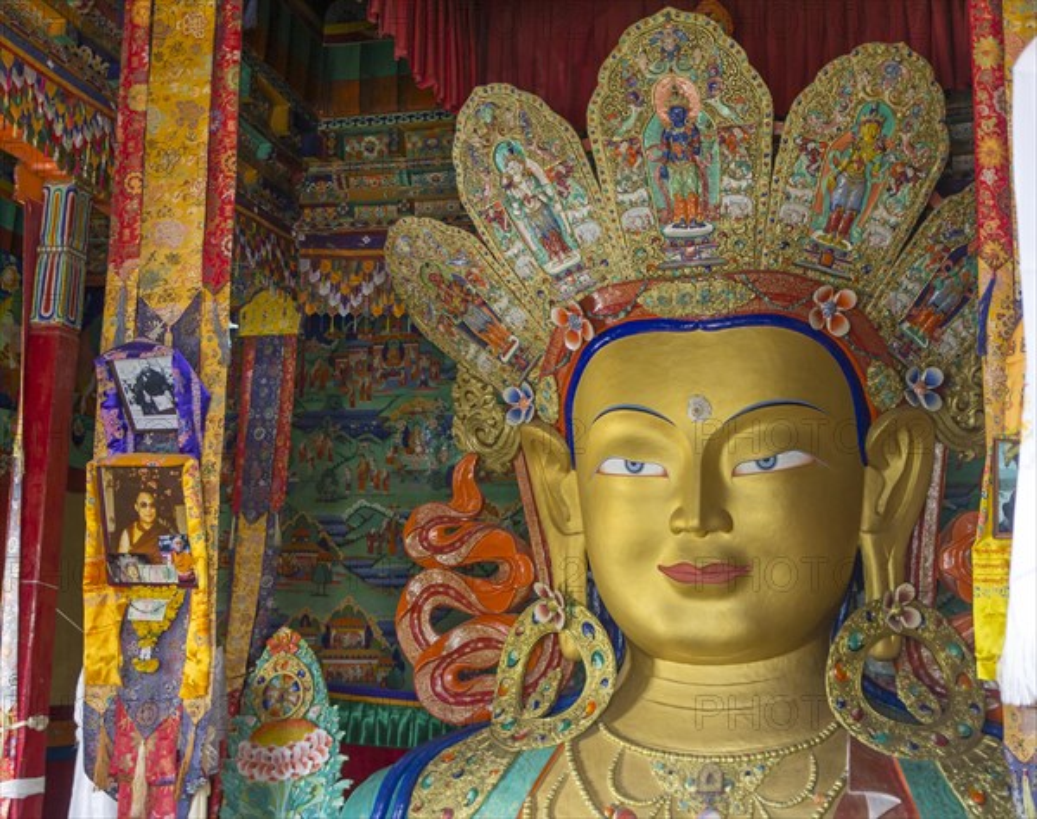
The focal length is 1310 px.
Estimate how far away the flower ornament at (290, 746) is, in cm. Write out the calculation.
Opposite edges: (235, 756), (333, 744)
True size ≈ 35.3 cm
Apparent size = √((333 - 235)² + (756 - 744)²) = 99 px
Depth = focal length × true size / apparent size = 1310 × 35.3 / 99 = 467.1 cm
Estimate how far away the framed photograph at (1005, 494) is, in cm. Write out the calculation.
Opposite edges: (1007, 438), (998, 537)
True size ≈ 29.1 cm
Apparent size = √((1007 - 998)² + (537 - 438)²) = 99 px
Depth = focal length × true size / apparent size = 1310 × 29.1 / 99 = 385.1 cm
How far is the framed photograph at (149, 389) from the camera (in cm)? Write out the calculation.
Opposite edges: (144, 355), (144, 433)
True size ≈ 25.8 cm
Apparent size = 433 - 355 = 78 px
Depth = focal length × true size / apparent size = 1310 × 25.8 / 78 = 433.3 cm
